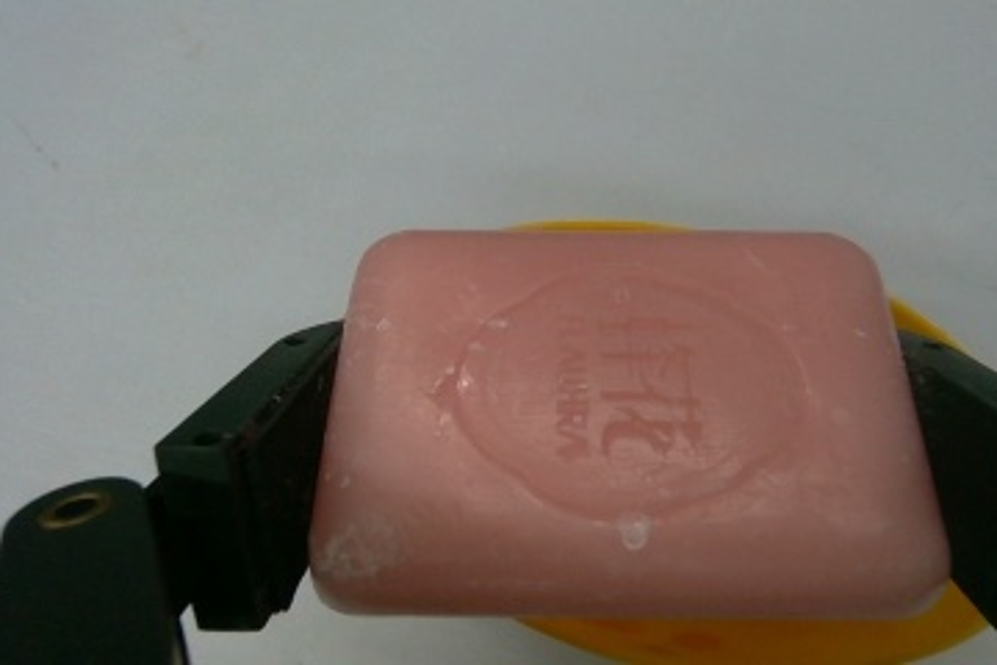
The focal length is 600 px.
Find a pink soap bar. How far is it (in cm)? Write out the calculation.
Location: (624, 436)
Opposite edges: (330, 425), (915, 425)
Apparent span = 915 - 330 = 585 px
Physical span ~ 7.5 cm
Depth = focal length * physical span / apparent span = 600 * 7.5 / 585 = 7.7 cm
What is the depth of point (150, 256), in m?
0.210
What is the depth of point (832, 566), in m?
0.069
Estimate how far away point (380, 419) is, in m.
0.076
